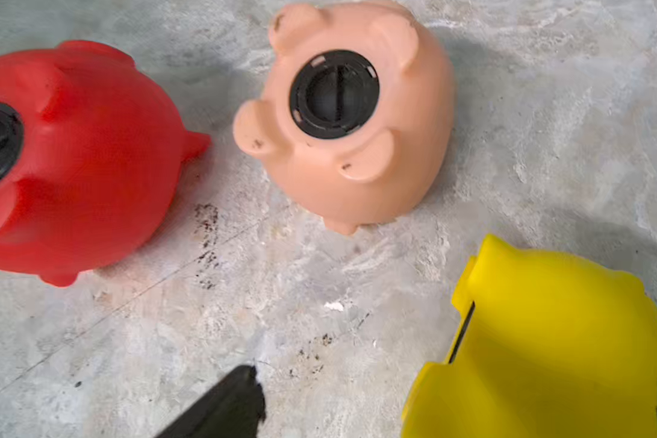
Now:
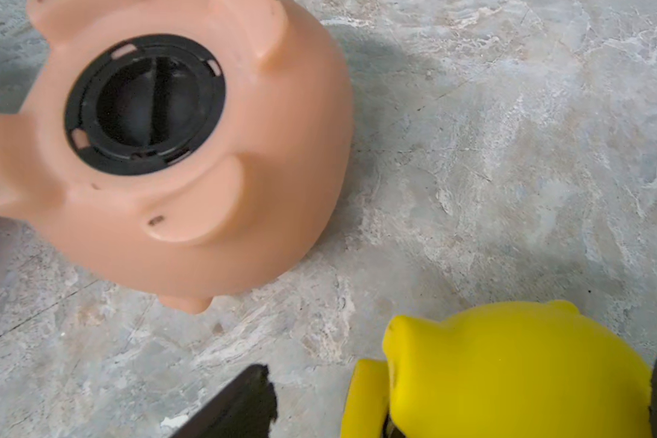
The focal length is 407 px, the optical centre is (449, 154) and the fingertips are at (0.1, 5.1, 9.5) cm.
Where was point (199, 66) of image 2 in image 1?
[362, 70]
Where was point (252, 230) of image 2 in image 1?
[391, 180]
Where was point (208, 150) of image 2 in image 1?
[370, 125]
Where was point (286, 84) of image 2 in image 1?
[417, 83]
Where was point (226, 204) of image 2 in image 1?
[384, 159]
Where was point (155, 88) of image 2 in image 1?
[337, 85]
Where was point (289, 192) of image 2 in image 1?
[414, 157]
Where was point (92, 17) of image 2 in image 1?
[301, 39]
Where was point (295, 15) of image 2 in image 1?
[422, 36]
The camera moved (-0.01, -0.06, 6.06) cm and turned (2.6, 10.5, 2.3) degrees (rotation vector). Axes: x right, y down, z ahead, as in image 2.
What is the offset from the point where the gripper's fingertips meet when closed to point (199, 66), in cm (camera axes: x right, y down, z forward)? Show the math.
In image 1: (362, 70)
Lens distortion: small
Without the rotation = (362, 70) rotated by (-2.6, -10.5, -2.3) degrees = (278, 90)
Parallax in x = 278 - 199 = 79 px
Pixels from centre = 278 - 449 = -171 px
Depth = (focal length * move right - pixels from centre * move ahead) / parallax = (407 * (-0.01) - (-171) * 6.06) / 79 = (-4.07 - (-1036.26)) / 79 = 1032.19 / 79 = 13.1 cm
Right of the camera ~ -8.1 cm
Down from the camera ~ -2.7 cm
From the fingertips = (right, down, depth) - fingertips = (-8.1, -2.7, 13.1) - (0.1, 5.1, 9.5) = (-8.2, -7.8, 3.6) cm
Would closing now pinch that exact spot? no
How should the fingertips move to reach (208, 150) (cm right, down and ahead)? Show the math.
In image 1: (370, 125)
Lens distortion: small
Without the rotation = (370, 125) rotated by (-2.6, -10.5, -2.3) degrees = (288, 147)
Parallax in x = 288 - 208 = 80 px
Pixels from centre = 288 - 449 = -161 px
Depth = (focal length * move right - pixels from centre * move ahead) / parallax = (407 * (-0.01) - (-161) * 6.06) / 80 = (-4.07 - (-975.66)) / 80 = 971.59 / 80 = 12.1 cm
Right of the camera = (x - centre x) * depth / focal length = (208 - 449) * 12.1 / 407 = -7.2 cm
Down from the camera = (y - centre y) * depth / focal length = (150 - 154) * 12.1 / 407 = -0.1 cm
From the fingertips = (right, down, depth) - fingertips = (-7.2, -0.1, 12.1) - (0.1, 5.1, 9.5) = (-7.3, -5.2, 2.6) cm
Would closing now pinch that exact spot? no
